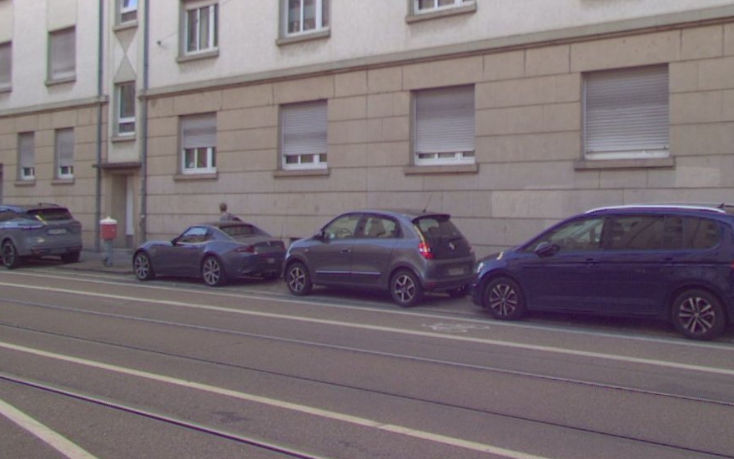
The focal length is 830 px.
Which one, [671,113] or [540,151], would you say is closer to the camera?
[671,113]

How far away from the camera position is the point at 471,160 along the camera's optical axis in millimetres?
17299

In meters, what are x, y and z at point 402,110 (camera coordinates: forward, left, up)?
(18.20, -0.78, 2.55)

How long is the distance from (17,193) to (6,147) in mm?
1807

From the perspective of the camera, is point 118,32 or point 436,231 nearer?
point 436,231

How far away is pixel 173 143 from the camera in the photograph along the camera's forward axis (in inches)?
930

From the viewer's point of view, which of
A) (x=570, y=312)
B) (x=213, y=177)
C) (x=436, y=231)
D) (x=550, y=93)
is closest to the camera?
(x=570, y=312)

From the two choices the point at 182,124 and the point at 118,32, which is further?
the point at 118,32

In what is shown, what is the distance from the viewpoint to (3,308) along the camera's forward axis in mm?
12813

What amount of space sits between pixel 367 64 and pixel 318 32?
7.05 feet

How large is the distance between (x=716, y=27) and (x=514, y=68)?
3.96 m

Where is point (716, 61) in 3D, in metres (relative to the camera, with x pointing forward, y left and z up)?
(13.74, -5.93, 2.77)

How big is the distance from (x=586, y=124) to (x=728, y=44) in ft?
9.57

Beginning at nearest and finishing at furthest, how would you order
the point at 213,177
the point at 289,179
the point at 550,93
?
the point at 550,93 → the point at 289,179 → the point at 213,177

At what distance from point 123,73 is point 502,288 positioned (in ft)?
56.1

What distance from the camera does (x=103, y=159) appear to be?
26.0 meters

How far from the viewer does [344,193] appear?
763 inches

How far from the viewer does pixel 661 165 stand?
14.4 m

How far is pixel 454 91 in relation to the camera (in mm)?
17518

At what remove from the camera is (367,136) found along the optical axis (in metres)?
18.9

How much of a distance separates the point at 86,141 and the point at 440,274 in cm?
1692

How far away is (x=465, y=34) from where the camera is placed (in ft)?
56.1

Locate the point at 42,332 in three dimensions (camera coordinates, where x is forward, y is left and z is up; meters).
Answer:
(10.38, 3.93, -1.20)
